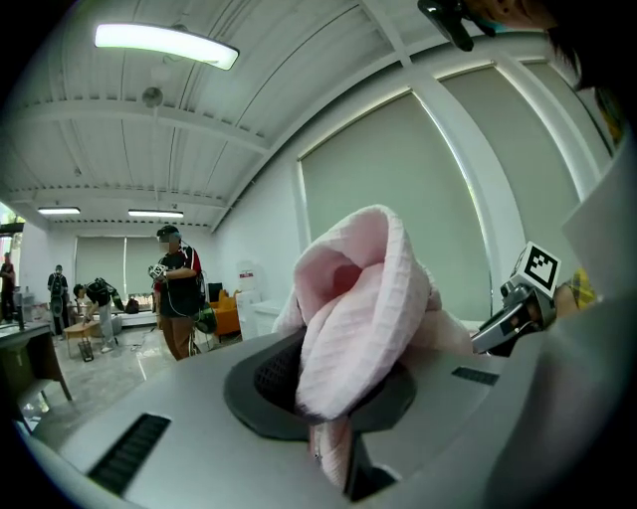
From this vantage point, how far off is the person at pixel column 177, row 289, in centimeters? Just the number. 101.7
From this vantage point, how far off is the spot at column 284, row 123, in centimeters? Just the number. 152.0
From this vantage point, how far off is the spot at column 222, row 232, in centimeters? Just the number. 354.1
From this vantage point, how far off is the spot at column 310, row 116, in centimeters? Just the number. 131.0
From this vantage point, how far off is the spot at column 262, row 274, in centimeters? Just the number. 211.8
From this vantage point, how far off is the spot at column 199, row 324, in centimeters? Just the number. 125.0
